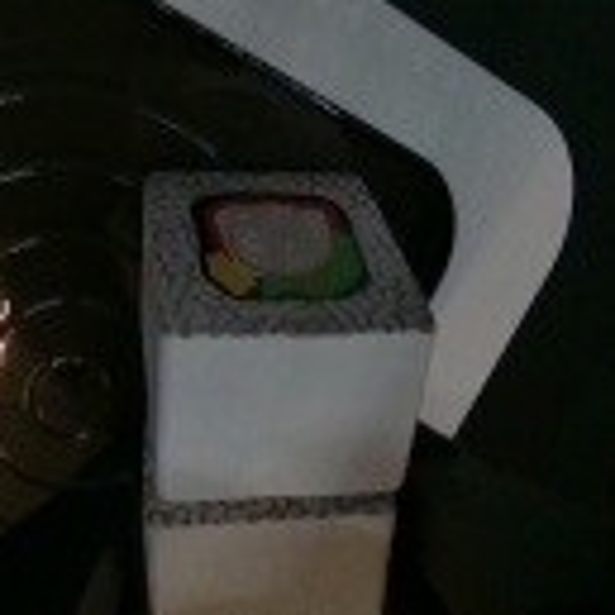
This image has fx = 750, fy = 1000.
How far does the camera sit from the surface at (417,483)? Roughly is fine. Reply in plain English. The surface at (417,483) sits about 11 cm away.
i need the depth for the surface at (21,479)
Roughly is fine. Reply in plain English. Approximately 14 cm.
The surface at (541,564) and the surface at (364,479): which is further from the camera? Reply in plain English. It's the surface at (364,479).
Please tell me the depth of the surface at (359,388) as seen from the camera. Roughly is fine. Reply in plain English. About 10 cm from the camera.
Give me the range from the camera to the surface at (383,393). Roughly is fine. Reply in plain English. Approximately 10 cm.
